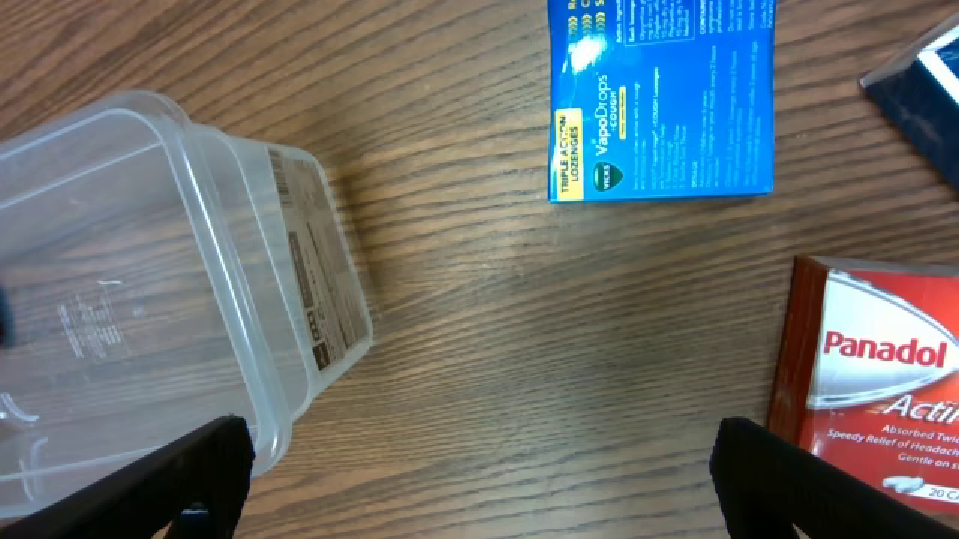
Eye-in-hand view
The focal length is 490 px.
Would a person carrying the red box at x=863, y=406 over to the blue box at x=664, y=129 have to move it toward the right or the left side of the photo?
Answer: left
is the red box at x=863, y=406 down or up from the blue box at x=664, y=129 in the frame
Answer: down
